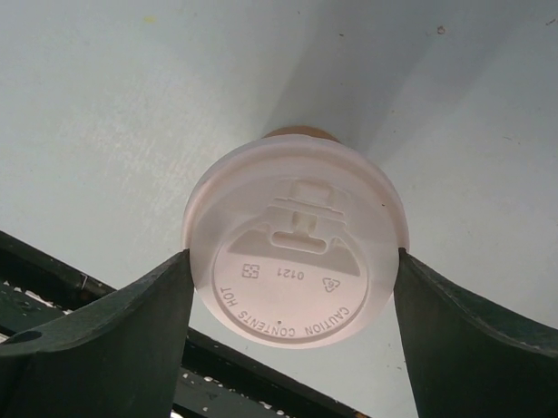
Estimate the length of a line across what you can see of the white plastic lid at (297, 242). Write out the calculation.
Real size ≈ 8.4 cm
Opposite edges: (266, 137), (328, 344)
Apparent size = √((328 − 266)² + (344 − 137)²) = 216 px
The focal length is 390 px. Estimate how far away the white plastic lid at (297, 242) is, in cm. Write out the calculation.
Distance = focal length × real size ÷ apparent size = 390 × 8.4 ÷ 216 = 15.2 cm
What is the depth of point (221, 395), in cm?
31.0
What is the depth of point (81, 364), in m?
0.068
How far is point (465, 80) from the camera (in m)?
0.214
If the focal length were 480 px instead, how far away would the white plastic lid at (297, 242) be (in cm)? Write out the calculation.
Distance = focal length × real size ÷ apparent size = 480 × 8.4 ÷ 216 = 18.7 cm
